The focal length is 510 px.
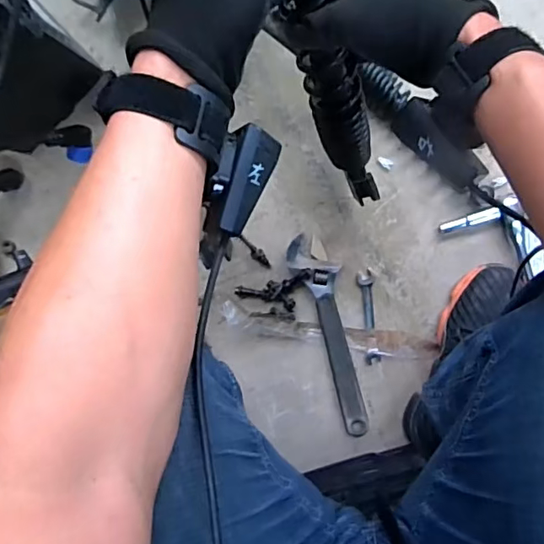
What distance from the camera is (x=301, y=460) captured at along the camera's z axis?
0.761 m

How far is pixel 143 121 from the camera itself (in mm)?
268

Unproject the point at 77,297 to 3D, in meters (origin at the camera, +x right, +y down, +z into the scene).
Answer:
(-0.083, 0.011, 0.228)

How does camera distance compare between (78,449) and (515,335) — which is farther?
(515,335)

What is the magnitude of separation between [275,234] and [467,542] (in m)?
0.461

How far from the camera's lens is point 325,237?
2.349 feet

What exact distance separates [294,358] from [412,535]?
337mm

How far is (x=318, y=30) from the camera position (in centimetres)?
35.5

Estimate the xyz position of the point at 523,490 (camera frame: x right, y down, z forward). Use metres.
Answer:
(0.160, 0.139, 0.308)

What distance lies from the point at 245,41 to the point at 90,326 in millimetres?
178

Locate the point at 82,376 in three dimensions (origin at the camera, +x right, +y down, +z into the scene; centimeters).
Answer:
(-7.7, 4.3, 21.5)

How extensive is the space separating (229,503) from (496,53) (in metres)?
0.314

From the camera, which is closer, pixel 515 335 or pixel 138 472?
pixel 138 472

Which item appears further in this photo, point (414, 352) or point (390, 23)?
point (414, 352)

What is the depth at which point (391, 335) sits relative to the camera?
0.712 metres

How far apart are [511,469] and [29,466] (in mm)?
275

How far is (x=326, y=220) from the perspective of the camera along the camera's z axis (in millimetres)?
715

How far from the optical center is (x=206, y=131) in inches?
11.02

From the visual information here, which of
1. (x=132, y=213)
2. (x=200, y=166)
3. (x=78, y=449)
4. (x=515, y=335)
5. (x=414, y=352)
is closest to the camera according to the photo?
(x=78, y=449)

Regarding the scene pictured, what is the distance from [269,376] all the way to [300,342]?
70mm

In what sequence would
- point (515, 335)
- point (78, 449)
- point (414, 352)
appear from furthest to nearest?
point (414, 352)
point (515, 335)
point (78, 449)

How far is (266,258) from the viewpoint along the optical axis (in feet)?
2.348

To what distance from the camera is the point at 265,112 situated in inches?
27.87
